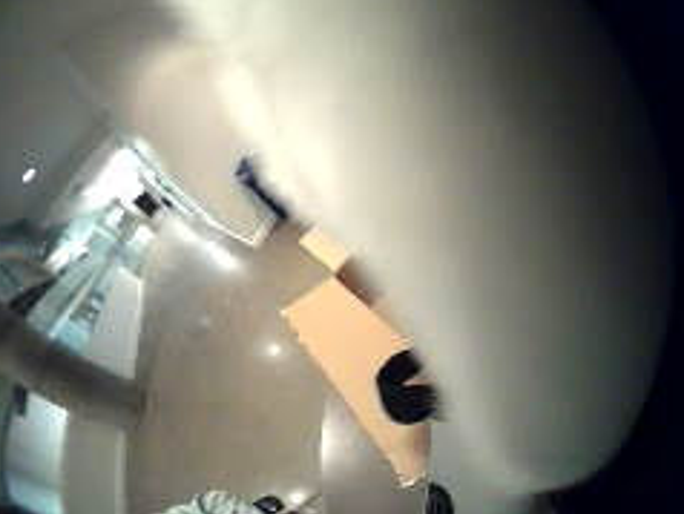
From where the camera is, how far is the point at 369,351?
0.898 ft

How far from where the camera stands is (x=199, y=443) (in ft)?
3.91

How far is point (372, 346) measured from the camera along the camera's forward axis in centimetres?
27.8

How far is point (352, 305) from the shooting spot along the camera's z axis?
33.0 centimetres

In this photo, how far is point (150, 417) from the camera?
1.49 meters

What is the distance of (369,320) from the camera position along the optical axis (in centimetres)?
30.7

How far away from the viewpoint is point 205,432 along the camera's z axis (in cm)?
124.7

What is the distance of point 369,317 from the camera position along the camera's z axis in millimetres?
309
